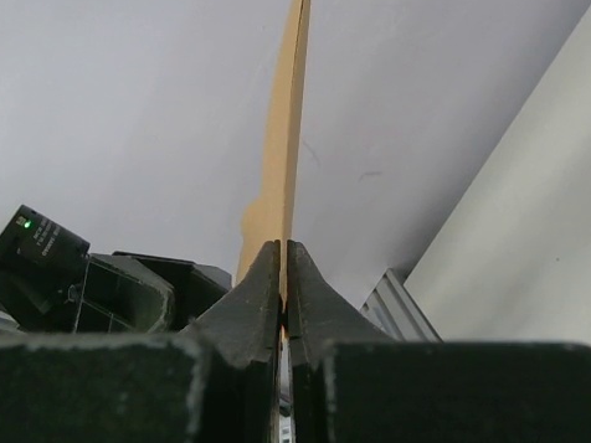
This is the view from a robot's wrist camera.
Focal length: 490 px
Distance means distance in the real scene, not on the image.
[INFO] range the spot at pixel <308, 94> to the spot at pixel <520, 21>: 30.5 cm
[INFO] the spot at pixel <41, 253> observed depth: 30.6 cm
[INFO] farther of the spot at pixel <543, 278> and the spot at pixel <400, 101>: The spot at pixel <400, 101>
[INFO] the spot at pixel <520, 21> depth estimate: 64.4 cm
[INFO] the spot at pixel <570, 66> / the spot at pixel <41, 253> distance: 62.1 cm
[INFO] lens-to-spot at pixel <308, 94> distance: 64.6 cm
